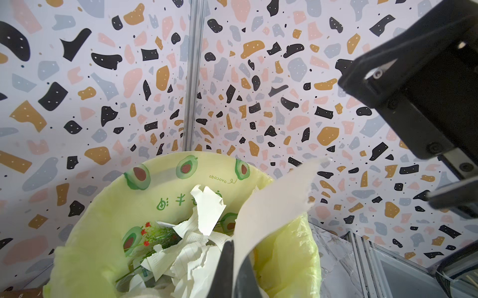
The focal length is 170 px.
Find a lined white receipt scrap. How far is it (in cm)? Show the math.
Location: (211, 206)
Edge pixels: (197, 211), (225, 205)
Size in the image = sqrt((225 - 197)^2 + (211 - 205)^2) = 29 px
True size ≈ 5.2 cm
Depth = focal length * true size / size in the image = 170 * 5.2 / 29 = 30.5 cm
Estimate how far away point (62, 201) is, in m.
0.359
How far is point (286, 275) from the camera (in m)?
0.209
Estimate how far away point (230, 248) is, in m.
0.086
